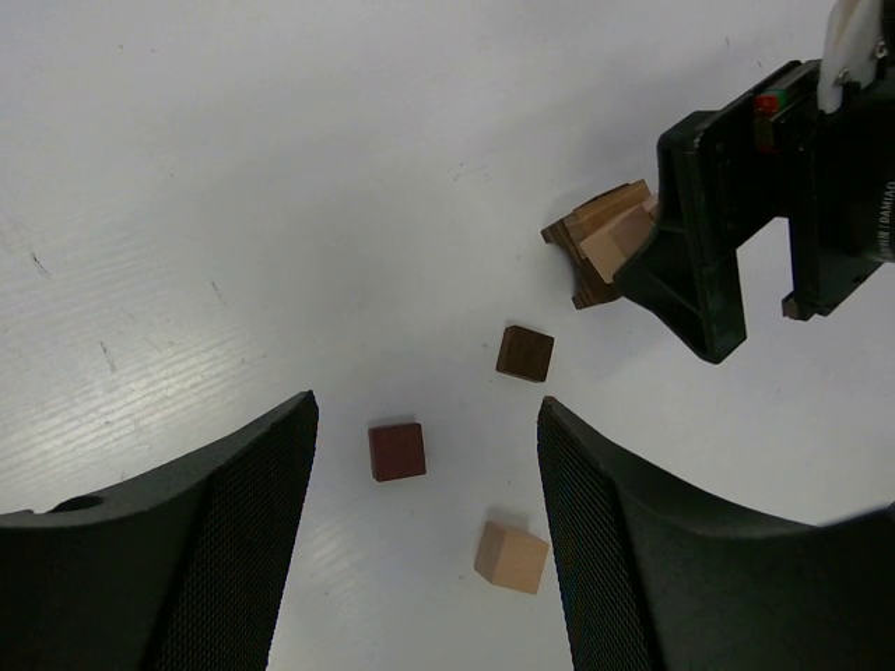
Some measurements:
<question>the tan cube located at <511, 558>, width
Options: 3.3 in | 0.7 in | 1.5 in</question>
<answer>1.5 in</answer>
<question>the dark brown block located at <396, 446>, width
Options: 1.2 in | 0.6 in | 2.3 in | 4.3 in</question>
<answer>1.2 in</answer>
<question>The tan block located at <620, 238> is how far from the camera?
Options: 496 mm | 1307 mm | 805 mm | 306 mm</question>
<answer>306 mm</answer>
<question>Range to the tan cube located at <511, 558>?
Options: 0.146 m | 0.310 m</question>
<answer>0.310 m</answer>
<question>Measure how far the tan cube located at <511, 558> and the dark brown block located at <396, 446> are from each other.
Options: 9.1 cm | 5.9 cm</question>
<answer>9.1 cm</answer>
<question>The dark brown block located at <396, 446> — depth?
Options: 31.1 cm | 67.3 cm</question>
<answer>31.1 cm</answer>
